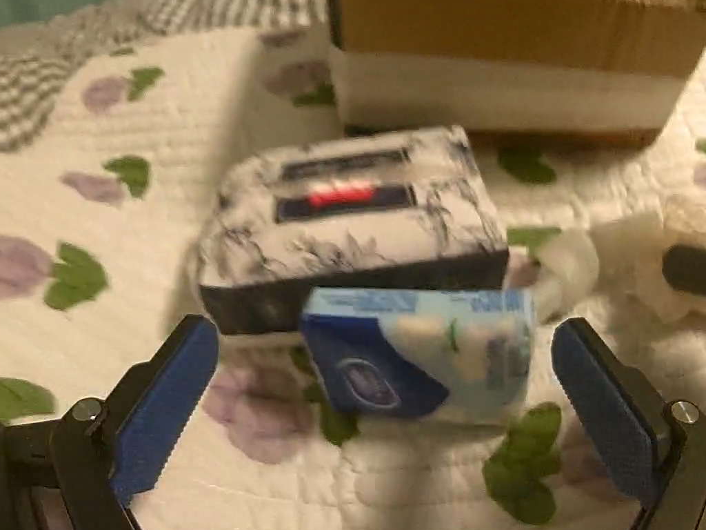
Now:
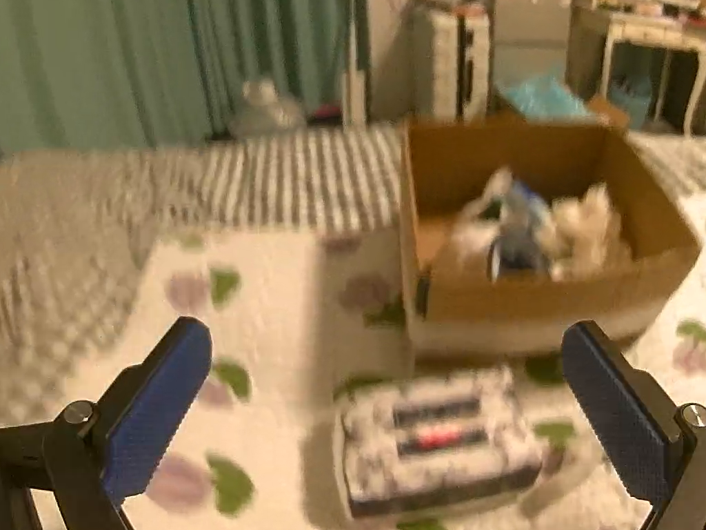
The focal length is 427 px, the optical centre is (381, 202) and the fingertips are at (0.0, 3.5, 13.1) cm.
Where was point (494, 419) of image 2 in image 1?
[431, 177]
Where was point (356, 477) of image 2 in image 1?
[214, 255]
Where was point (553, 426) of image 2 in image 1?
[531, 232]
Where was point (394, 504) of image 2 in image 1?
[261, 295]
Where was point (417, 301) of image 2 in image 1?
[333, 25]
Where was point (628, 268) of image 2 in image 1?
out of view
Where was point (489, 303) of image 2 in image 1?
[430, 17]
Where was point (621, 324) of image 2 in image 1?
[623, 104]
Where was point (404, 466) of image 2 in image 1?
[278, 236]
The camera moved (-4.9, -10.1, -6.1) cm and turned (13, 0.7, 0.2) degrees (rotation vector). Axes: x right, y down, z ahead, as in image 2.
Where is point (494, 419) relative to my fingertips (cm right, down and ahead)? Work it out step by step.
Same point in image 1: (431, 177)
Lens distortion: too large to triangulate
Depth ≈ 22.0 cm
Right of the camera ≈ 6.6 cm
Down from the camera ≈ 12.7 cm
From the fingertips = (right, down, depth) - fingertips = (6.6, 12.7, 22.0) - (0.0, 3.5, 13.1) = (6.6, 9.2, 8.9) cm
Is that point where the fingertips would close? no
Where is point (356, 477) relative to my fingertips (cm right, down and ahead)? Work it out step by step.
Same point in image 1: (214, 255)
Lens distortion: large, but it mostly cancels out here
Without the rotation = (214, 255) rotated by (-13, -0.7, -0.2) degrees = (199, 359)
Disparity in x = 199 - 356 = -157 px
Pixels from centre = 199 - 381 = -182 px
Depth = (focal length · move right - pixels from centre · move ahead) / disparity = (427 · (-4.9) - (-182) · (-6.1)) / (-157) = (-2092.3 - 1110.2) / (-157) = -3202.5 / (-157) = 20.4 cm
Right of the camera ≈ -1.4 cm
Down from the camera ≈ 15.5 cm
From the fingertips = (right, down, depth) - fingertips = (-1.4, 15.5, 20.4) - (0.0, 3.5, 13.1) = (-1.4, 12.0, 7.3) cm
Is that point where the fingertips would close? no
